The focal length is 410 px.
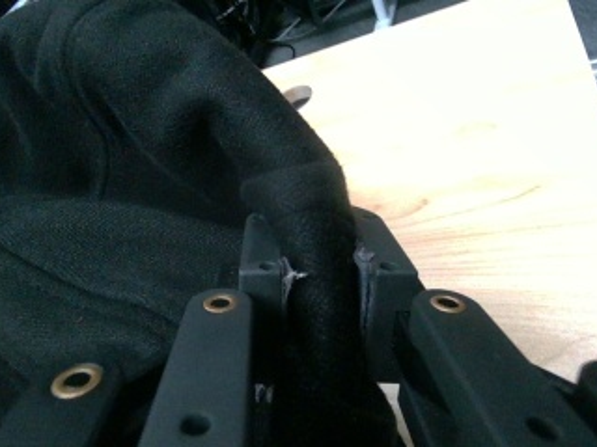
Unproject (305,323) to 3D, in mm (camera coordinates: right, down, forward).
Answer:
(1, 20, 82)

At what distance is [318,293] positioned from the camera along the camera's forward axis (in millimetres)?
83

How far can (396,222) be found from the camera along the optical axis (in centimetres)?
28.6

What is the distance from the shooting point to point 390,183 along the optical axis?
310 millimetres

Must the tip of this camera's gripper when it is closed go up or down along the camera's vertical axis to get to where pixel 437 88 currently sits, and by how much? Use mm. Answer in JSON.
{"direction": "up", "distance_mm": 122}

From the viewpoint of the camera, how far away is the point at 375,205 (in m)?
0.304

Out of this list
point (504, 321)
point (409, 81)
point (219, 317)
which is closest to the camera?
point (219, 317)

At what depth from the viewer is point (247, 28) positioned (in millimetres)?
1900

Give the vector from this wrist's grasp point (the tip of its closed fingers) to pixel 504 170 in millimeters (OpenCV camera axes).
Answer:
(134, -41, 162)

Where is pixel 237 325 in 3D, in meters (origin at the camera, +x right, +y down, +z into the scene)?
(-0.010, 0.017, 0.067)

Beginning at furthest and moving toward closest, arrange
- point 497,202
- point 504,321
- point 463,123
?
point 463,123, point 497,202, point 504,321

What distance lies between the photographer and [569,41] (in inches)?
12.61

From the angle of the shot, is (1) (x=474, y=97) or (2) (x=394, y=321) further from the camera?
(1) (x=474, y=97)

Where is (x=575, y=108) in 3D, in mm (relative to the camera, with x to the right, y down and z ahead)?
(183, -76, 281)

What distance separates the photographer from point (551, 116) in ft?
0.937

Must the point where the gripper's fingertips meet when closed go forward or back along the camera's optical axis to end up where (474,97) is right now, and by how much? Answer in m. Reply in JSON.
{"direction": "forward", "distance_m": 0.214}

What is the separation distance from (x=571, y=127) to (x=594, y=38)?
1.245 m

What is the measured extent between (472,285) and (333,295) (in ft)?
0.587

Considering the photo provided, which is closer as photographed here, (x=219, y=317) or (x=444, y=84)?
(x=219, y=317)

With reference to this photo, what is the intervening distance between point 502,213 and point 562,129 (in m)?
0.075

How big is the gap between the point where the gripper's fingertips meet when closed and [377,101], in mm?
298

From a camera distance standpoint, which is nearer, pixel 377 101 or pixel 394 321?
pixel 394 321

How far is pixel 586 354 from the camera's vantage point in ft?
0.642

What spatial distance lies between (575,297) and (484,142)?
128 millimetres

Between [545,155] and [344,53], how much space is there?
262 mm

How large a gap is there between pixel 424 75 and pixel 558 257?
0.212 m

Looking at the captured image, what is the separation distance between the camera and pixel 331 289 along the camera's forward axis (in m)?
0.084
